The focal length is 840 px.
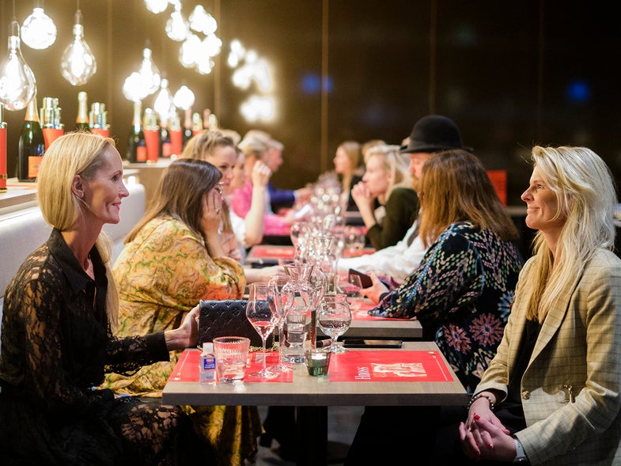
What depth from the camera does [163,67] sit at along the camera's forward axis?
8259 mm

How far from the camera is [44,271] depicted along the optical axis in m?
2.20

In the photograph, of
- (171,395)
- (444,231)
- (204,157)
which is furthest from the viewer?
(204,157)

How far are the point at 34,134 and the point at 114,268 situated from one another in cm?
117

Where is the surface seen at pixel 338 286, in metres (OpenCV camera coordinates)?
(0.12, 0.23, 3.57)

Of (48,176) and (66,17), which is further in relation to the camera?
(66,17)

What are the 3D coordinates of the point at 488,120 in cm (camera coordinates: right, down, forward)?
(216, -136, 1016)

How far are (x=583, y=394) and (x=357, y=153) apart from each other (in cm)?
776

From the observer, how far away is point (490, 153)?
1017cm

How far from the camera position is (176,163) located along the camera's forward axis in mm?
3463

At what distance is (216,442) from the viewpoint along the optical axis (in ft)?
9.33

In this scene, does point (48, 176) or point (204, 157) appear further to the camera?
point (204, 157)

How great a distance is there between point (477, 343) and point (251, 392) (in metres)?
1.21

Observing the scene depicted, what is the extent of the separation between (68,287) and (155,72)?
298 cm

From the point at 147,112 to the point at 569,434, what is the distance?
472cm

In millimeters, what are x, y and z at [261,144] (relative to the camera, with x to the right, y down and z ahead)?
(-444, -802, 7590)

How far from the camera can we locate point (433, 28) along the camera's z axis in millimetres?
10178

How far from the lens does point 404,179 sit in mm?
6070

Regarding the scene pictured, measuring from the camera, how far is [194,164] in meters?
3.43

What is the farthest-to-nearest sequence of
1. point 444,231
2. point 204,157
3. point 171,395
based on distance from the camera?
point 204,157
point 444,231
point 171,395

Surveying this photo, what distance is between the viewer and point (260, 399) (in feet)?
6.89

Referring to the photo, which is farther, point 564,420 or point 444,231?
point 444,231

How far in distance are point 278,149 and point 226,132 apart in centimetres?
401
